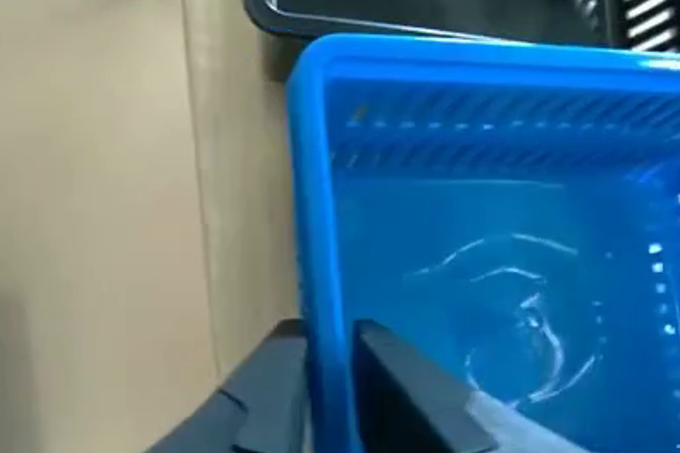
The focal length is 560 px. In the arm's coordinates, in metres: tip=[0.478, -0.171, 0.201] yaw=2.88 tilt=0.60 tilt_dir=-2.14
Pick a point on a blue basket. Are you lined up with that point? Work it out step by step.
Blue basket: pixel (550, 312)
Spot straight below the gripper: (235, 371)
Gap right in the picture ≈ 0.083 m
Gap up in the picture ≈ 0.016 m
Picture right, in the arm's axes = (cos(yaw), sin(yaw)) = (cos(2.88), sin(2.88)) = (-0.966, 0.259)
Picture up, in the arm's axes = (-sin(yaw), cos(yaw)) = (-0.259, -0.966)
Move = gap right × picture right + gap up × picture up = 0.083 × (-0.966, 0.259) + 0.016 × (-0.259, -0.966) = (-0.084, 0.006) m
Goal = tip + move = (0.478, -0.171) + (-0.084, 0.006) = (0.394, -0.165) m
Distance to move = √((-0.084)² + 0.006²) = 0.084 m
Lined up (within 0.02 m)? 0.084 ≥ 0.02, so no
